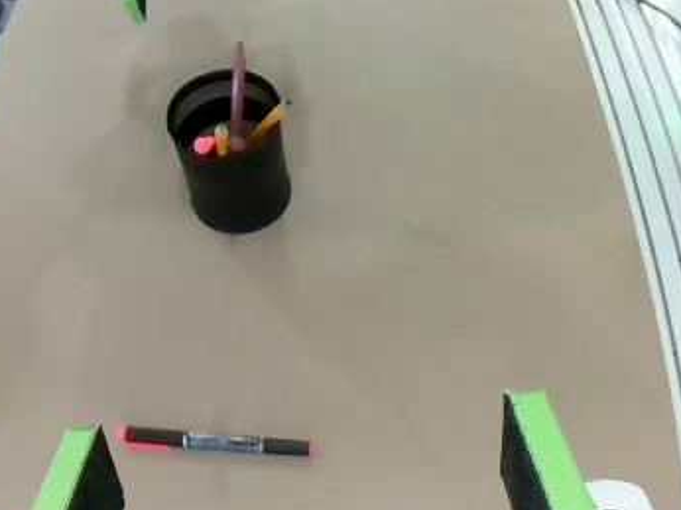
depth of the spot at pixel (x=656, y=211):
72 centimetres
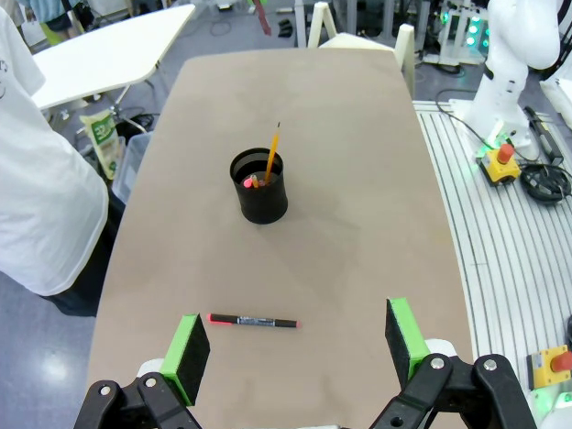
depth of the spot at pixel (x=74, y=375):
128 centimetres
